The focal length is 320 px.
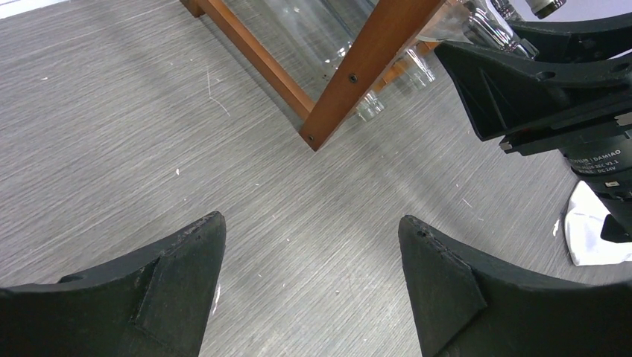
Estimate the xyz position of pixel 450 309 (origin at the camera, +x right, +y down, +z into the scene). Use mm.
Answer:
(38, 37, 91)

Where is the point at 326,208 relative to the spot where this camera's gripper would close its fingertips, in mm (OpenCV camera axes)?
(14, 12, 191)

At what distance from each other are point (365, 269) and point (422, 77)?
0.242 m

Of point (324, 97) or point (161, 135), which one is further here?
point (161, 135)

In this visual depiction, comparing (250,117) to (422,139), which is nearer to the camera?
(250,117)

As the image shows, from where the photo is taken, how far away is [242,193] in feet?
1.041

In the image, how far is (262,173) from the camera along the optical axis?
1.084 ft

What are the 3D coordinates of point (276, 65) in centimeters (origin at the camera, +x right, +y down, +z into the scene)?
(-3.9, -11.6, 32.3)

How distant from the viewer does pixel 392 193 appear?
0.372m

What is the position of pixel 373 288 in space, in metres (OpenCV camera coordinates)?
(0.059, 0.111, 0.330)

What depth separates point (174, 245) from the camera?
0.102 m

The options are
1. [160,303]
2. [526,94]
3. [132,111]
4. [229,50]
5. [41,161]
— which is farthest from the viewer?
[229,50]

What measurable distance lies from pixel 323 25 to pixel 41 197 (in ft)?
1.050

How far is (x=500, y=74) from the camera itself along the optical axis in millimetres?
213

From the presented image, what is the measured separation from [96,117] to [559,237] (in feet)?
1.874

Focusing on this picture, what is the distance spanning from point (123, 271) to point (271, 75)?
0.278m

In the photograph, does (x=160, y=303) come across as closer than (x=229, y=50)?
Yes

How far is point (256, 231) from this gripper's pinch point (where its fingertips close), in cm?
17.3

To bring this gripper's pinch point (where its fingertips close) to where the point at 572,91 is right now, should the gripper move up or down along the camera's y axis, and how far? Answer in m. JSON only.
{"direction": "up", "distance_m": 0.069}

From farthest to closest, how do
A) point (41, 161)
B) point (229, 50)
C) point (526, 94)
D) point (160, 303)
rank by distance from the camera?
point (229, 50)
point (41, 161)
point (526, 94)
point (160, 303)

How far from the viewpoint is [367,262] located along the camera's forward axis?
0.337 m

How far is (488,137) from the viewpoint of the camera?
0.238 metres

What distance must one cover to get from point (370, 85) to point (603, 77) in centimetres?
13.3

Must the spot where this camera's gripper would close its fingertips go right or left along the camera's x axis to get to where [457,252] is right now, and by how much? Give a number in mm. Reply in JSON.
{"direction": "right", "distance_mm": 44}

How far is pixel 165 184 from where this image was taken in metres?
0.298

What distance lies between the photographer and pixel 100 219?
0.893 feet

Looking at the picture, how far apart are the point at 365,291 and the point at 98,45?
363 mm
